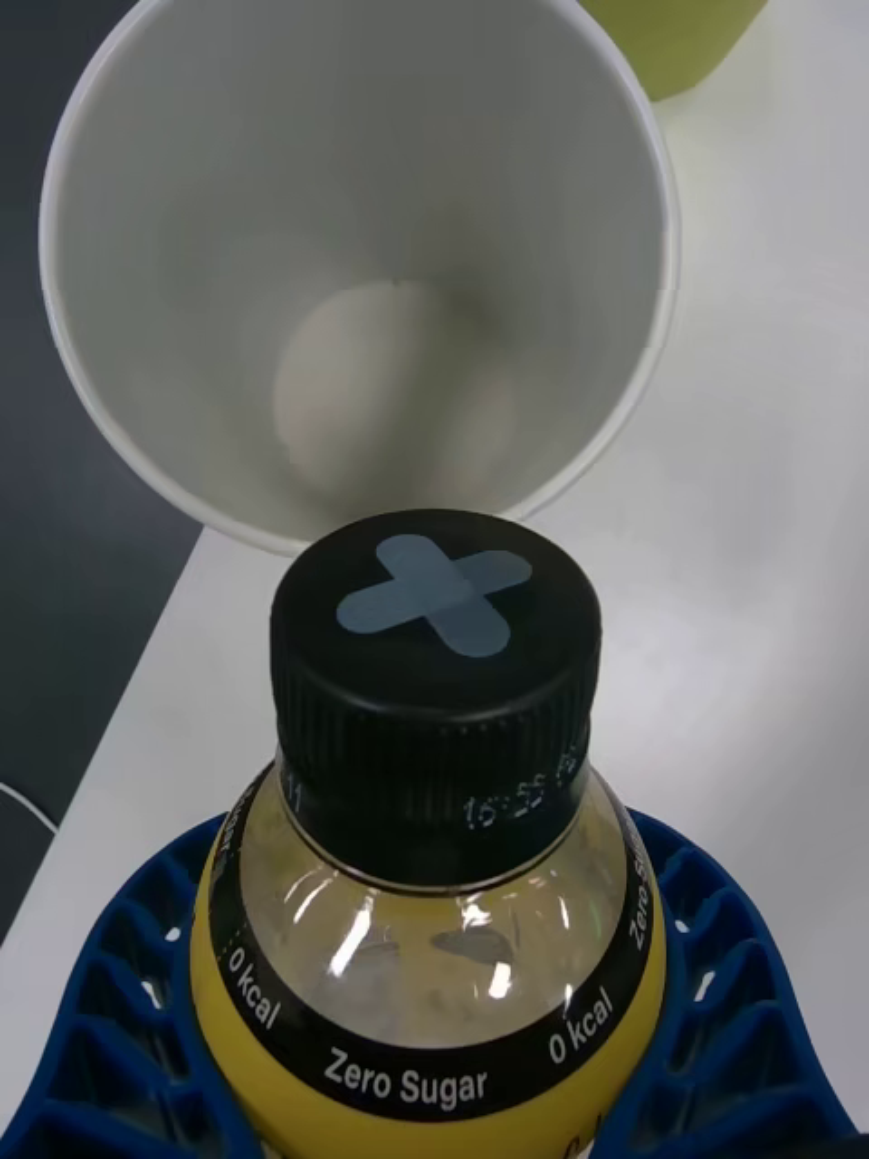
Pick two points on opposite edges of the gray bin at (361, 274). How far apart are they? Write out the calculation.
Real span: about 20.3 cm
Opposite edges: (42, 278), (676, 278)
Span in pixels = 676 - 42 = 634 px
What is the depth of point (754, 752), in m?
0.46
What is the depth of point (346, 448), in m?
0.46
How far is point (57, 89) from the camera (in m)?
1.17
